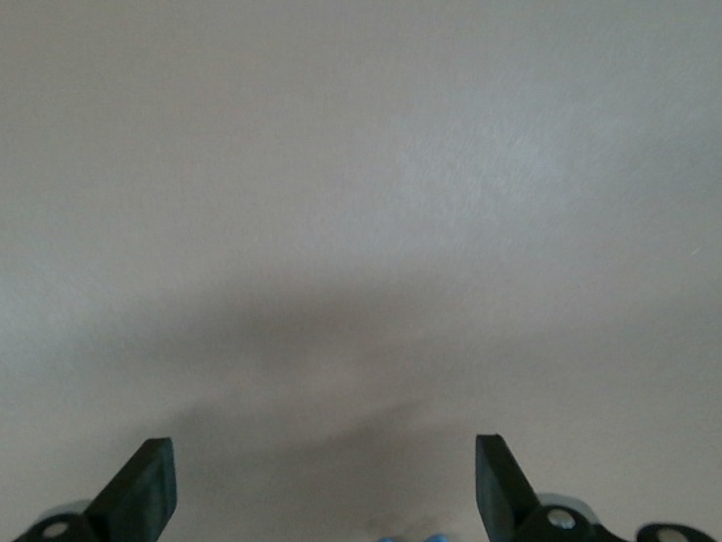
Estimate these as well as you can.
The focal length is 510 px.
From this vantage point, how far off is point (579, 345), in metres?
roughly 0.222 m
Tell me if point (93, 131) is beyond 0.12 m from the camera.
yep
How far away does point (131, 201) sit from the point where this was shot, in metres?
roughly 0.218 m
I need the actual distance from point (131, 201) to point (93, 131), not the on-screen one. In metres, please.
roughly 0.034 m
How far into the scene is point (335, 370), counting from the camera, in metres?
roughly 0.226 m
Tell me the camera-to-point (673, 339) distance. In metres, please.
roughly 0.221 m
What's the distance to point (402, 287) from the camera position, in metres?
roughly 0.221 m
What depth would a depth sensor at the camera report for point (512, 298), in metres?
roughly 0.221 m
